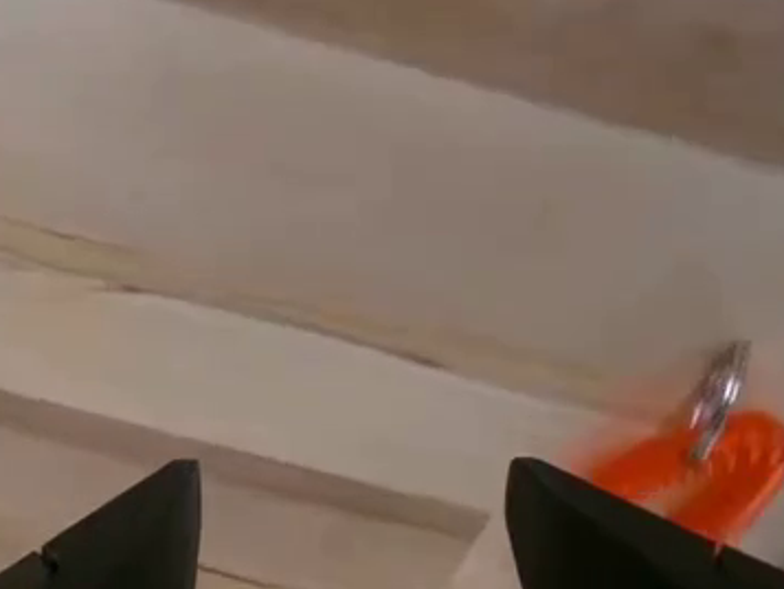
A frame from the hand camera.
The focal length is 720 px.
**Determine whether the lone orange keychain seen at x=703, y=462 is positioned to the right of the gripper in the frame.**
Yes.

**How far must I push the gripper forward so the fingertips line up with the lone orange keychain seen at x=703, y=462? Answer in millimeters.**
29 millimeters.

